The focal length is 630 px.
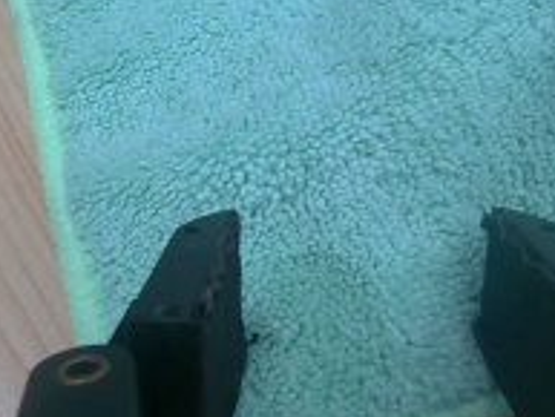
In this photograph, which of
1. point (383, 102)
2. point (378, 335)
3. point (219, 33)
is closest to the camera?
point (378, 335)

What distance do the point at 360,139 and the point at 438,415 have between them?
49 millimetres

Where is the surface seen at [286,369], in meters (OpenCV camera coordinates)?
(0.001, 0.024, 0.094)

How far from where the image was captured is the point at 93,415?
0.201 ft

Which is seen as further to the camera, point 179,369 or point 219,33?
point 219,33

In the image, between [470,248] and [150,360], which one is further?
[470,248]

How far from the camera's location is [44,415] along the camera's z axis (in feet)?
0.201

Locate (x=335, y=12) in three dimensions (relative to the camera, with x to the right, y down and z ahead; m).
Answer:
(0.013, -0.042, 0.135)

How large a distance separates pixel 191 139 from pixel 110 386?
0.215 ft

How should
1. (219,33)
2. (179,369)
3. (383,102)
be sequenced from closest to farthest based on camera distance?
(179,369), (383,102), (219,33)

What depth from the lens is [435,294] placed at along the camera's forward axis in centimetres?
9.5

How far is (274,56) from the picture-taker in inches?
5.15

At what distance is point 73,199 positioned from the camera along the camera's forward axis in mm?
123

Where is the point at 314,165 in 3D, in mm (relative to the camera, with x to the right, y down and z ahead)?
(7, -8, 111)

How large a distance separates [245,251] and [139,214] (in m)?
0.023

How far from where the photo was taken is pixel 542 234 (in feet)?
0.271

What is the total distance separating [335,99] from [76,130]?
0.179 ft

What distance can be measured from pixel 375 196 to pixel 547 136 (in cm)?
3.1

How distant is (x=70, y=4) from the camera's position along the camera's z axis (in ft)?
0.520

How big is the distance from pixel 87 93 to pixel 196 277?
0.076 metres

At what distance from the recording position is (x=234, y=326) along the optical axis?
0.087m

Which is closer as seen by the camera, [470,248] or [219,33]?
[470,248]

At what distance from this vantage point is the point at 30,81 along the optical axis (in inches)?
5.86
